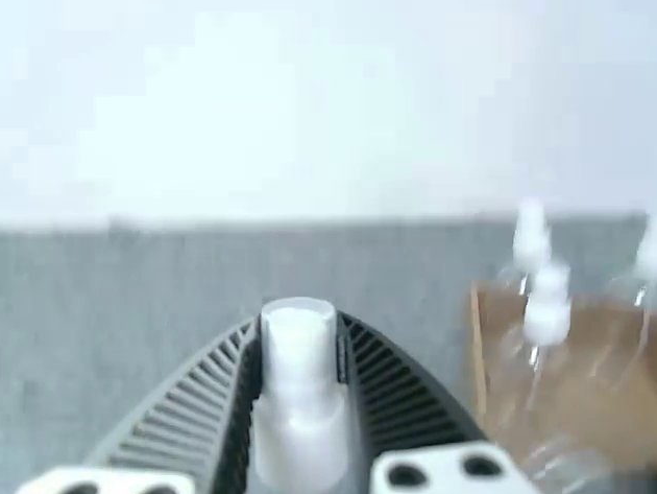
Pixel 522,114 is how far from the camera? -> 57.0 cm.
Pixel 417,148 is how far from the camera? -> 60.1 cm.
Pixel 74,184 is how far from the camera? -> 59.8 cm.
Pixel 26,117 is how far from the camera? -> 56.5 cm.
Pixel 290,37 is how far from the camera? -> 51.4 cm.
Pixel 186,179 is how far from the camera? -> 60.2 cm.
